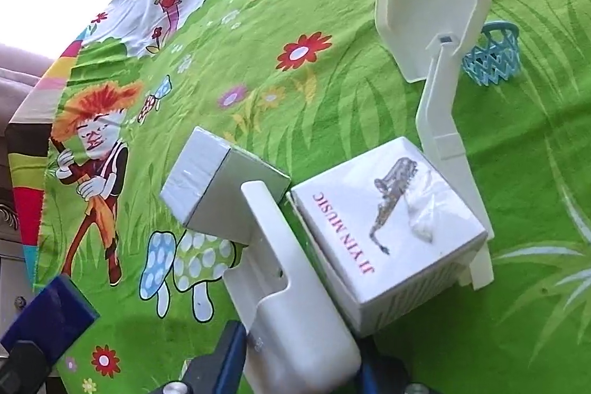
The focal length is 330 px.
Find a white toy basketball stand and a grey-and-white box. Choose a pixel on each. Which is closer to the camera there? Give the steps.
White toy basketball stand: at (435, 10), depth: about 8.7 cm
Grey-and-white box: at (213, 180), depth: about 12.8 cm
Depths: 8.7 < 12.8
Closer: white toy basketball stand
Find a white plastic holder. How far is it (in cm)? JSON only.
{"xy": [287, 317], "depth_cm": 9.3}
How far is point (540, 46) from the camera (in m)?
0.093
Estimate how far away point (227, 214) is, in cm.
14.5
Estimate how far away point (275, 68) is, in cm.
18.6
